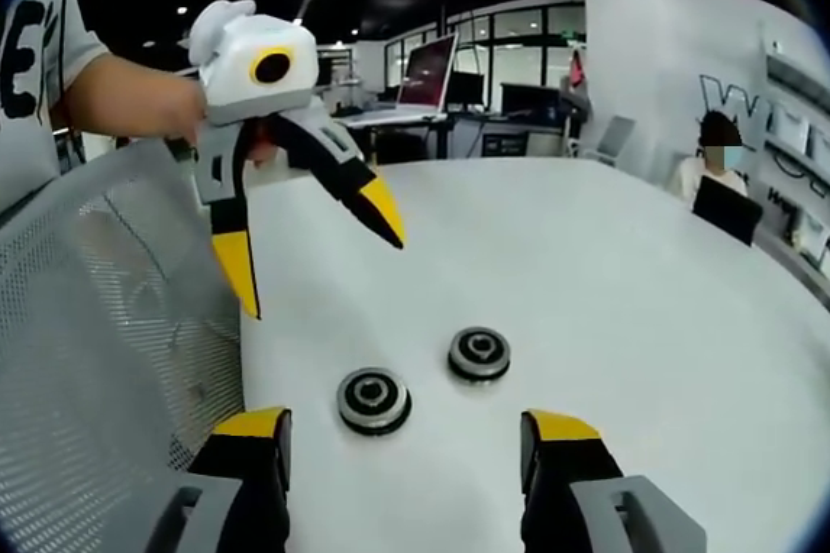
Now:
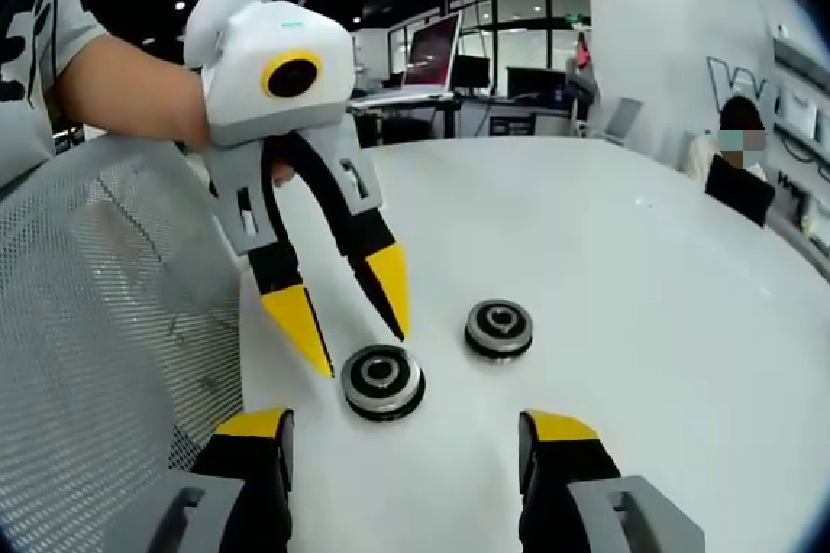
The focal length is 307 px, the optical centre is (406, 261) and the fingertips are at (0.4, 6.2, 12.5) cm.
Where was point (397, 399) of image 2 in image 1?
[386, 416]
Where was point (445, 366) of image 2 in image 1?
[430, 387]
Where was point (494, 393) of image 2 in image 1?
[475, 412]
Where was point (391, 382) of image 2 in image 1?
[381, 402]
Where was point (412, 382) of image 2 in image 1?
[399, 402]
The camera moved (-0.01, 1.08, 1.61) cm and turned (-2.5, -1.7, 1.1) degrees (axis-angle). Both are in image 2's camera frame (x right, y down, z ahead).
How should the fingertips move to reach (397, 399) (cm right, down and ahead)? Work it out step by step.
In image 1: (386, 416)
Lens distortion: small
With the camera's turn undone = (386, 416) rotated by (2.5, 1.7, -1.1) degrees = (398, 400)
Disparity in x = 398 - 397 = 1 px, too small to triangulate
Depth by eye: about 14.0 cm
Right of the camera: about -0.4 cm
Down from the camera: about 6.8 cm
From the fingertips = (right, down, depth) - fingertips = (-0.4, 6.8, 14.0) - (0.4, 6.2, 12.5) = (-0.8, 0.6, 1.5) cm
If I closed now, would that point be between the fingertips? maybe
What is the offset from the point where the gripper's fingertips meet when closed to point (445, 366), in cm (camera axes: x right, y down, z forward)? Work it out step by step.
In image 1: (430, 387)
Lens distortion: small
With the camera's turn undone = (430, 387) rotated by (2.5, 1.7, -1.1) degrees = (441, 371)
Disparity in y = 371 - 366 = 5 px, too small to triangulate
Depth by eye: about 17.6 cm
Right of the camera: about 2.3 cm
Down from the camera: about 6.3 cm
From the fingertips = (right, down, depth) - fingertips = (2.3, 6.3, 17.6) - (0.4, 6.2, 12.5) = (1.9, 0.1, 5.1) cm
If I closed now, would that point be between the fingertips? no
